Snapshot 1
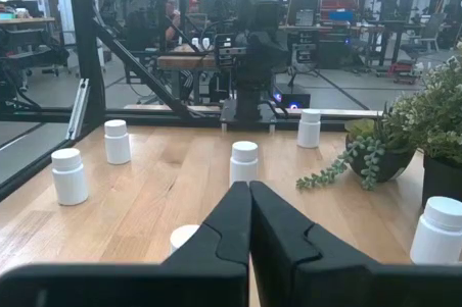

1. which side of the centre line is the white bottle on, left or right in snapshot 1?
Right
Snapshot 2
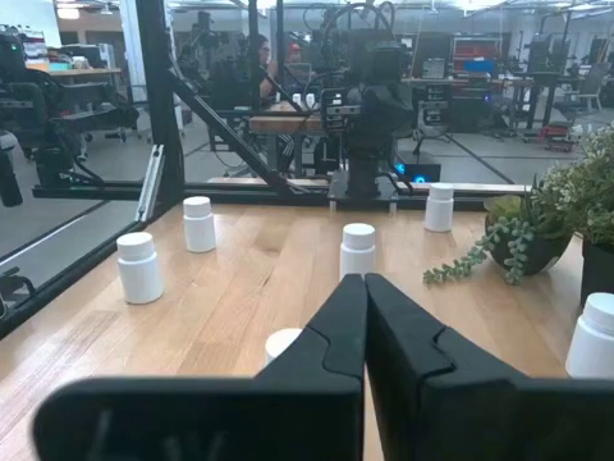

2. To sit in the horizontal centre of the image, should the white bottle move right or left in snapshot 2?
Left
